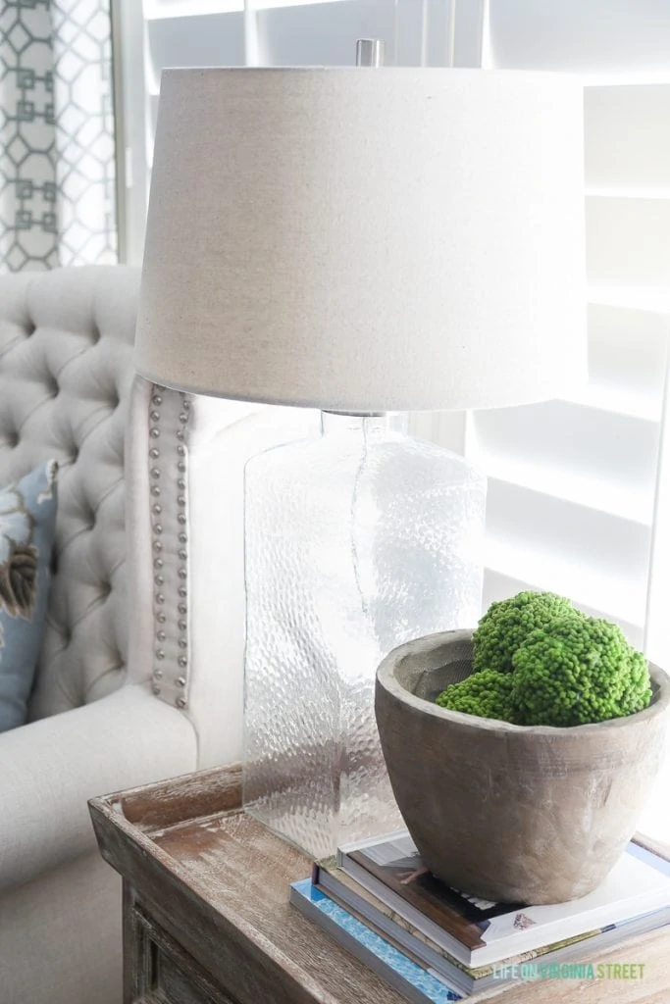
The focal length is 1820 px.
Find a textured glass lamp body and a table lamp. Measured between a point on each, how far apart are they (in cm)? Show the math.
Textured glass lamp body: pixel (345, 612), depth ≈ 163.9 cm
Table lamp: pixel (359, 332), depth ≈ 141.3 cm
Difference in the image plane ≈ 23.0 cm
Depth difference = 163.9 − 141.3 = 22.6 cm
Distance = √(difference in the image plane² + depth difference²) = √(23.0² + 22.6²) = 32.2 cm
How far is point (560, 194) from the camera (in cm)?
145.8
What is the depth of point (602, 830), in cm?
144.1
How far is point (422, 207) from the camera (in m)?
1.402
